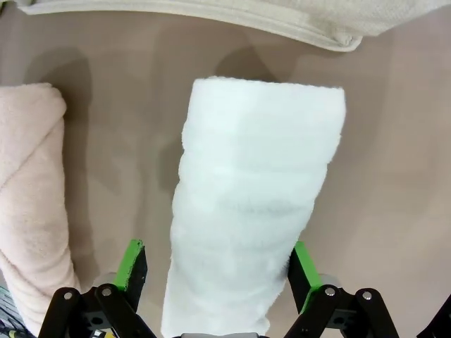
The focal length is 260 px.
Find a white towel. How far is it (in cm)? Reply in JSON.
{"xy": [261, 140], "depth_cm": 9.5}
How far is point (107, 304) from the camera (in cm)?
8.0
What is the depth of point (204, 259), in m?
0.12
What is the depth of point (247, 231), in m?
0.11
